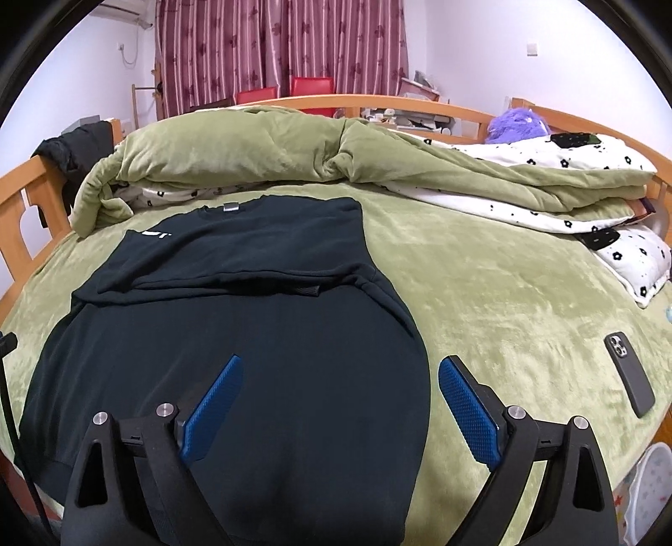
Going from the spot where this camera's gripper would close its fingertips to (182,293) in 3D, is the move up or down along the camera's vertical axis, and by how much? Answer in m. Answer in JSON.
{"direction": "up", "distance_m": 0.027}

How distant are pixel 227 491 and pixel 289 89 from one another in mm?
2428

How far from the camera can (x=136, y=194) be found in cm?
61.4

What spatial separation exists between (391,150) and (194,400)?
0.626m

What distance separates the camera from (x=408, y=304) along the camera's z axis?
0.295 metres

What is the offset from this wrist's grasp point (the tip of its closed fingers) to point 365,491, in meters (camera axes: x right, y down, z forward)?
(0.015, 0.101, 0.005)

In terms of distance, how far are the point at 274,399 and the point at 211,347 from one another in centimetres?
9.5

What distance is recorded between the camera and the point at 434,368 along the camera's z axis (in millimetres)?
226

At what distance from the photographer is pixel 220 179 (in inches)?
22.67

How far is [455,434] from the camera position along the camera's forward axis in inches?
6.83

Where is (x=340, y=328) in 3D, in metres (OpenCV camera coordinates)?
(-0.001, 0.041, 0.256)

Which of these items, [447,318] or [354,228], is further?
[354,228]

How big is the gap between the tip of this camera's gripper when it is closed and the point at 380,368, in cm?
10.0

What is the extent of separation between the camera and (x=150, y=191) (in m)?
0.562

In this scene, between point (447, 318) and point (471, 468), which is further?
point (447, 318)

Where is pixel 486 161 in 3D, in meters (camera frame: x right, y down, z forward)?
(0.375, -0.324, 0.537)

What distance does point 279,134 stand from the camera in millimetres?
586

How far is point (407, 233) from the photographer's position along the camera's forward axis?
431mm

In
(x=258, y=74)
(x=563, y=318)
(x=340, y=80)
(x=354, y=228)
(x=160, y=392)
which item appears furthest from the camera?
(x=340, y=80)

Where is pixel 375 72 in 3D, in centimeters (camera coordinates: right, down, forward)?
(30.4, -193.0, 173.6)

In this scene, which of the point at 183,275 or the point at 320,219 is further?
the point at 320,219

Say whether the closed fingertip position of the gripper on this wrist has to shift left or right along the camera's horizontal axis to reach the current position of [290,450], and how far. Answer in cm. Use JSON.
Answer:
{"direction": "left", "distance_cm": 3.9}

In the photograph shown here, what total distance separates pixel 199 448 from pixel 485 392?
0.103 m

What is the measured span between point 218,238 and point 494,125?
47.25 inches

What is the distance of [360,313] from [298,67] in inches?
92.73

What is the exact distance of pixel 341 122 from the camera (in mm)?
624

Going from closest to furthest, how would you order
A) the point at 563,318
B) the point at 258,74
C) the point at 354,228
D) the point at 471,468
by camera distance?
the point at 471,468, the point at 563,318, the point at 354,228, the point at 258,74
